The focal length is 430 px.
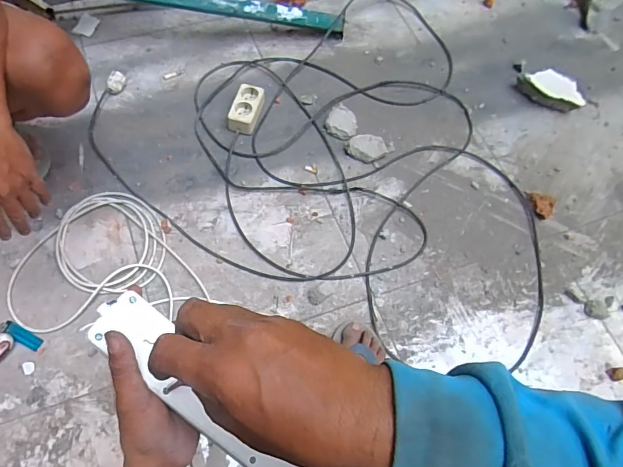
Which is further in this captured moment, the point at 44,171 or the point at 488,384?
the point at 44,171

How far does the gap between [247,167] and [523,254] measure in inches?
23.30

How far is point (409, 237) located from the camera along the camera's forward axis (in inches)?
35.46

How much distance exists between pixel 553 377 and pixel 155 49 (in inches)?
43.39

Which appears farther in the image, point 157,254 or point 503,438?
point 157,254

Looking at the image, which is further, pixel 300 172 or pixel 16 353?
pixel 300 172

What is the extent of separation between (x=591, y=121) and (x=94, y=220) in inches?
45.17

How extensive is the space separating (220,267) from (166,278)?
4.02 inches

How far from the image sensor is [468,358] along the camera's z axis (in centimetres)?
79.5

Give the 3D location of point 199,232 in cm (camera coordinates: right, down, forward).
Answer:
(-22.5, -0.1, 84.2)

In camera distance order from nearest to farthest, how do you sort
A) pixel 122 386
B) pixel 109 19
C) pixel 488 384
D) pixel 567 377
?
pixel 488 384 < pixel 122 386 < pixel 567 377 < pixel 109 19

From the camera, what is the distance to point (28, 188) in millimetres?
561

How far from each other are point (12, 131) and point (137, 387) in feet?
1.36

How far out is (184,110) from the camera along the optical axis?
96.7 cm

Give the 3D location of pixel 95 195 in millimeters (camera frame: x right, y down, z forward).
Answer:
(-438, -77, 845)

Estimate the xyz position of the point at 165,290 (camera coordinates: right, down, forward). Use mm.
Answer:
(-273, 106, 775)

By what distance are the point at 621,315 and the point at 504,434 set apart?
2.737ft

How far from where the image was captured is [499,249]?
0.92 m

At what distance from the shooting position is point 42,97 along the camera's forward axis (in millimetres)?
588

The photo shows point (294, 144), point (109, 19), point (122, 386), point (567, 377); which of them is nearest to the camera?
point (122, 386)

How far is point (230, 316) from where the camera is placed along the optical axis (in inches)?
9.36

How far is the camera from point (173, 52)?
1047mm

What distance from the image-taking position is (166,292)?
774 mm
